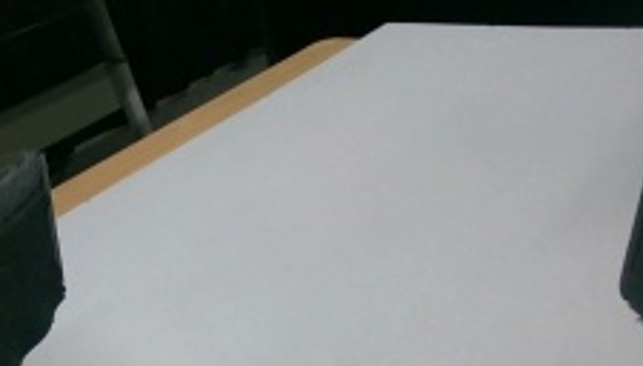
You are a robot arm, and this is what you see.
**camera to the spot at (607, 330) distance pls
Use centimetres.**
roughly 26 centimetres

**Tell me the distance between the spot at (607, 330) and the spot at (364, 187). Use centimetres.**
roughly 18 centimetres

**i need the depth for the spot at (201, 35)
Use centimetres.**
roughly 260 centimetres

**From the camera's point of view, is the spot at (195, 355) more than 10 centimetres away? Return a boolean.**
true

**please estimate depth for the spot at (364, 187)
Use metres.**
roughly 0.41 metres

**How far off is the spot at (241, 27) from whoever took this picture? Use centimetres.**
roughly 274 centimetres

